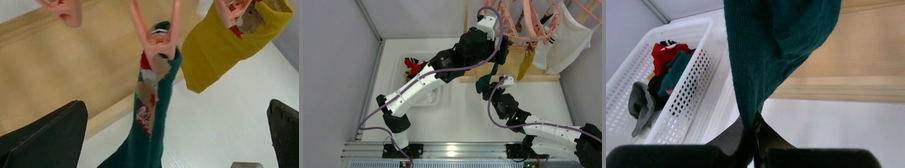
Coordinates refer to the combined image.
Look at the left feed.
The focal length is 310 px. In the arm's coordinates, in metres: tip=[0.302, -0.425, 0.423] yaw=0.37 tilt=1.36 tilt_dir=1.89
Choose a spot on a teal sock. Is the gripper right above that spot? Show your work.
Teal sock: at (140, 151)
Going straight down, the gripper lands at: (136, 163)
Gap right in the image: about 0.001 m
Gap up in the image: about 0.007 m
Image right, in the arm's axes = (cos(yaw), sin(yaw)) = (cos(0.37), sin(0.37)) = (0.932, 0.362)
Image up, in the arm's axes = (-sin(yaw), cos(yaw)) = (-0.362, 0.932)
Move = gap right * image right + gap up * image up = 0.001 * (0.932, 0.362) + 0.007 * (-0.362, 0.932) = (-0.002, 0.007) m
Goal = tip + move = (0.302, -0.425) + (-0.002, 0.007) = (0.300, -0.418) m
Distance to move = sqrt((-0.002)^2 + 0.007^2) = 0.007 m
Lined up (within 0.02 m)? 0.007 < 0.02, so yes
